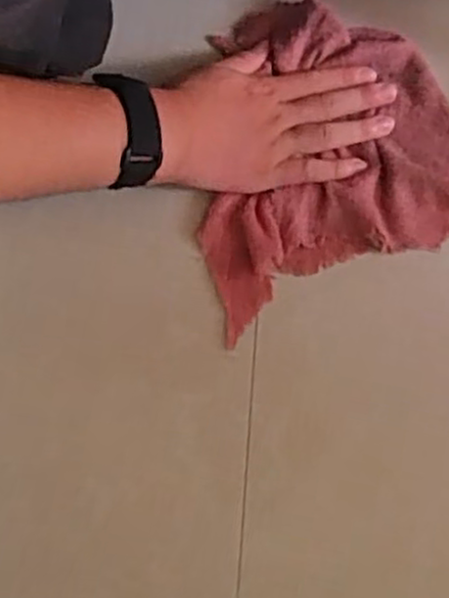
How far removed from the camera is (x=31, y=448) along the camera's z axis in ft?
1.666

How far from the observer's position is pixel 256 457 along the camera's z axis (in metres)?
0.498

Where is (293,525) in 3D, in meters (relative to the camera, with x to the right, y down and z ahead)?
(0.046, 0.147, 0.490)

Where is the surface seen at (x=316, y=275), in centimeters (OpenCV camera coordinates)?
(6.5, -1.7, 52.2)

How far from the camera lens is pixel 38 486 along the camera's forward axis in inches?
19.66

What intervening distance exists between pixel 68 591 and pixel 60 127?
28.8cm

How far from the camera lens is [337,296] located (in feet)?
1.712

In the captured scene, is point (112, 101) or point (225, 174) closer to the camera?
point (112, 101)

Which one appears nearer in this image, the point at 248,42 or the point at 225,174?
the point at 225,174

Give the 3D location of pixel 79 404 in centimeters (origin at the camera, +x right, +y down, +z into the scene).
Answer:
(-9.9, 7.2, 51.5)

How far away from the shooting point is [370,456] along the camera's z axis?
502mm

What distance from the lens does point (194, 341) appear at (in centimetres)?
52.0

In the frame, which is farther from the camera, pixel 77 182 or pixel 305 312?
pixel 305 312

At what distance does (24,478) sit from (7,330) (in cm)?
10.5

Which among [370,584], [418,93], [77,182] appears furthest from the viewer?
[418,93]

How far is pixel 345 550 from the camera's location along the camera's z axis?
0.486m

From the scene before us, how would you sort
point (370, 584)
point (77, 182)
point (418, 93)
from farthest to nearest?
point (418, 93) > point (370, 584) > point (77, 182)

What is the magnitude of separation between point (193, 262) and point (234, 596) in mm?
223

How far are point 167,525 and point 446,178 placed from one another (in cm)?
30.7

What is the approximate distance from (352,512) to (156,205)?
25.5cm

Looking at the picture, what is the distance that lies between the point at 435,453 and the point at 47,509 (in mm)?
260

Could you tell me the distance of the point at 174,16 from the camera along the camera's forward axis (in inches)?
22.48

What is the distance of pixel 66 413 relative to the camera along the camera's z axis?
1.685 ft
